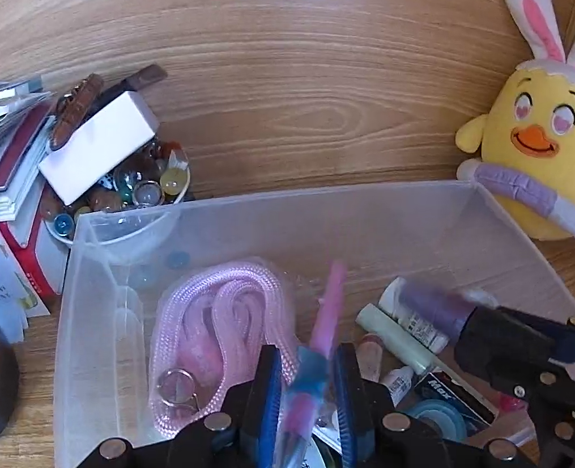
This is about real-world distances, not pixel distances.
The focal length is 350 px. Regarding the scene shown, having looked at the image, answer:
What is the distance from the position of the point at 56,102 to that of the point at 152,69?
81 mm

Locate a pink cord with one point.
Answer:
(209, 321)

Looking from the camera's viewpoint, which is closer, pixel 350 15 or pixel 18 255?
pixel 18 255

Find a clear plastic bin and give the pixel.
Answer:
(254,208)

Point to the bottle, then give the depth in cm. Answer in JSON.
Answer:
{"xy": [430, 302], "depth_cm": 17.6}

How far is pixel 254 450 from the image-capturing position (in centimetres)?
6.8

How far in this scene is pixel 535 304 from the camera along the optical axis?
0.174 meters

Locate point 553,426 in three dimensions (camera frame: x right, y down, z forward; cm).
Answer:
(8.7, 6.1, 7.5)

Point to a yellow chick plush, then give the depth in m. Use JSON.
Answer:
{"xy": [554, 151], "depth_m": 0.226}

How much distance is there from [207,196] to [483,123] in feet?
0.975

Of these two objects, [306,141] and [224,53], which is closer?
[224,53]

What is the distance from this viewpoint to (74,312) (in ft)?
0.405

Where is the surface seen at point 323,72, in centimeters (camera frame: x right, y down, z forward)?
(2.8, -13.6, 26.9)

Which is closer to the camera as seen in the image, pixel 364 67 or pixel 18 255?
pixel 18 255

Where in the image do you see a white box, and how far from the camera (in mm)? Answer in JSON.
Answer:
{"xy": [101, 146], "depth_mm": 180}

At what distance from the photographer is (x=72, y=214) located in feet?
0.635

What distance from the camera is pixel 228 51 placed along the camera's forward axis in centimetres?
23.6

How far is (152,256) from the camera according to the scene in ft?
0.661

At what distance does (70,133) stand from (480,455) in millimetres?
218

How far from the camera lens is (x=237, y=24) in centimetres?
22.3

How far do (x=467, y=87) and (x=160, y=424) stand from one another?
38.6 centimetres

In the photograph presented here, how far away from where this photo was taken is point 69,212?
19.2 centimetres
